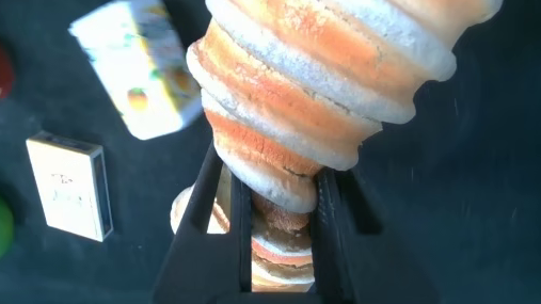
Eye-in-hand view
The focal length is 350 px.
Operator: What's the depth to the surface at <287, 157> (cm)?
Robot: approx. 8.6 cm
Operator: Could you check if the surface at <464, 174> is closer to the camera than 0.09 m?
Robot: no
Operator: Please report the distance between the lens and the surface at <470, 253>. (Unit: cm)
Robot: approx. 24.8 cm
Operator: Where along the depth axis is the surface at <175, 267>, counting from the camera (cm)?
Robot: approx. 6.9 cm
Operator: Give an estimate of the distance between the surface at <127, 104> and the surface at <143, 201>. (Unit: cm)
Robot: approx. 12.1 cm
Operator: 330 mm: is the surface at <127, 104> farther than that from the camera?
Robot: no
